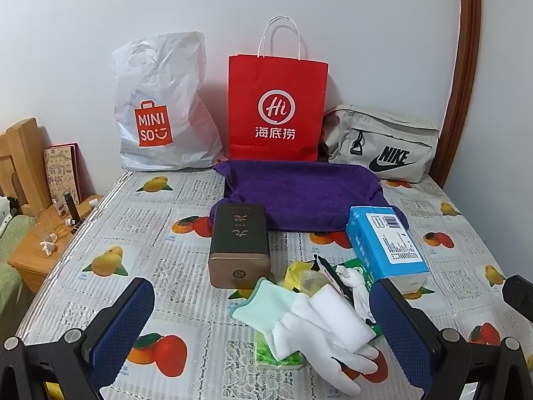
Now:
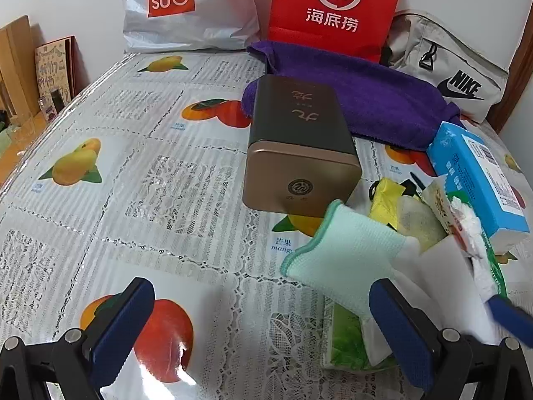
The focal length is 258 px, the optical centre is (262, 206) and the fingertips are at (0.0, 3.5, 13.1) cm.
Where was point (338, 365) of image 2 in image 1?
[261, 362]
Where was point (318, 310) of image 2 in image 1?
[254, 338]
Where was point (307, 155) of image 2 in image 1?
[240, 258]
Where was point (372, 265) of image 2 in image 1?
[277, 311]
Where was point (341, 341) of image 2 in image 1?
[261, 350]
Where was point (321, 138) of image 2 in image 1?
[249, 246]
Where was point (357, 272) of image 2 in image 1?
[267, 315]
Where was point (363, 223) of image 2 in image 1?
[274, 289]
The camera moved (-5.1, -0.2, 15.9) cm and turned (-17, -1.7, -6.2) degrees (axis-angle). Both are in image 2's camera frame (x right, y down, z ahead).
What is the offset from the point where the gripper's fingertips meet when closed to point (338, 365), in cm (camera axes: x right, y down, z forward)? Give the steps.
In image 1: (261, 362)
Lens distortion: large, but it mostly cancels out here
Without the rotation = (261, 362) rotated by (17, 1.7, 6.2) degrees = (257, 271)
Shift in y = 271 - 365 = -94 px
Pixels from centre = 271 - 206 = 65 px
Depth = (focal length · move down - pixels from centre · move ahead) / shift = (258 · (-0.2) - 65 · 15.9) / (-94) = (-51.6 - 1033.5) / (-94) = -1085.1 / (-94) = 11.5 cm
Right of the camera ≈ 4.1 cm
Down from the camera ≈ 8.5 cm
From the fingertips = (right, down, depth) - fingertips = (4.1, 8.5, 11.5) - (0.0, 3.5, 13.1) = (4.1, 5.0, -1.6) cm
Between the fingers? no
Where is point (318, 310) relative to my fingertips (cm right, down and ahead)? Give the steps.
In image 1: (254, 338)
Lens distortion: too large to triangulate
Estimated depth ≈ 16.3 cm
Right of the camera ≈ 3.8 cm
Down from the camera ≈ 7.1 cm
From the fingertips = (right, down, depth) - fingertips = (3.8, 7.1, 16.3) - (0.0, 3.5, 13.1) = (3.8, 3.6, 3.2) cm
Between the fingers? no
